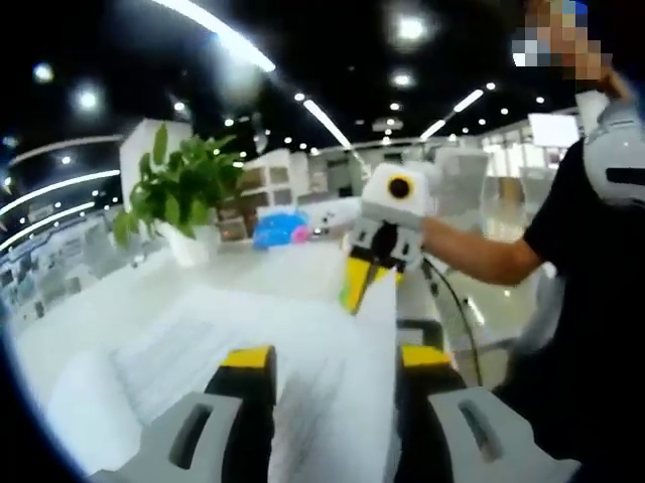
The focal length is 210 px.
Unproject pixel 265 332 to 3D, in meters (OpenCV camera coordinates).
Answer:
(-0.063, 0.083, 0.192)

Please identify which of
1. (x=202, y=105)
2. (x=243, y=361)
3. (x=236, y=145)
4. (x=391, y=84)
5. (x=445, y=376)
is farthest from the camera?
(x=236, y=145)

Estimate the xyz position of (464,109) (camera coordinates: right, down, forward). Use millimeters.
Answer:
(2847, -2956, 3287)

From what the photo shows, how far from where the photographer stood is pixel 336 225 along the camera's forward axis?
1.688 feet

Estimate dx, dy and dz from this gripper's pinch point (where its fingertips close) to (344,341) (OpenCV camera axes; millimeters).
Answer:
(13, 27, 42)

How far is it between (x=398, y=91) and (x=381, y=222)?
4.267 m

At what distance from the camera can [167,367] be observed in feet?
0.444

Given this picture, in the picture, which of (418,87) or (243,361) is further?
(418,87)

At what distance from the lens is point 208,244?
48.6 centimetres

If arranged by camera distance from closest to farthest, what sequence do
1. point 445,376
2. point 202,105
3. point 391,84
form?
point 445,376
point 202,105
point 391,84

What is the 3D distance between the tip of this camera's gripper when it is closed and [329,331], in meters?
0.064

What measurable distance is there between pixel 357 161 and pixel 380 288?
5083mm

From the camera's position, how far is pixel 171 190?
35.1 centimetres

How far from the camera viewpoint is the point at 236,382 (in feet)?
0.231

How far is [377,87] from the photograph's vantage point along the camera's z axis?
306.7 cm

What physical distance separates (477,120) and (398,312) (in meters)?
5.623

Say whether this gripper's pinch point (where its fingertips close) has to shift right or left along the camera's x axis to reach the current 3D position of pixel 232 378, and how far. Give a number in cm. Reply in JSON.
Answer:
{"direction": "left", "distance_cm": 3.9}

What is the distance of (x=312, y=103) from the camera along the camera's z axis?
3.377 metres

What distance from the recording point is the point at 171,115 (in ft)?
7.556

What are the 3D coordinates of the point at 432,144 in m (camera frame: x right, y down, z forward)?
(2.527, -2.554, 4.532)

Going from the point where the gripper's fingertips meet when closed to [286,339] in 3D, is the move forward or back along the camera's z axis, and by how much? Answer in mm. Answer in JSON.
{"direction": "forward", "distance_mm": 54}

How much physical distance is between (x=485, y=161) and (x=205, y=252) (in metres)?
1.077

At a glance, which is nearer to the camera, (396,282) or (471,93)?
(396,282)

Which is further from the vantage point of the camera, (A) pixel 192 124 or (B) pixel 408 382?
(A) pixel 192 124

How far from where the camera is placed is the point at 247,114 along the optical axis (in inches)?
131.07

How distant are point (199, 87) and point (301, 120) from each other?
2.359 metres

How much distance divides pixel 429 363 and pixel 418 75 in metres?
4.134
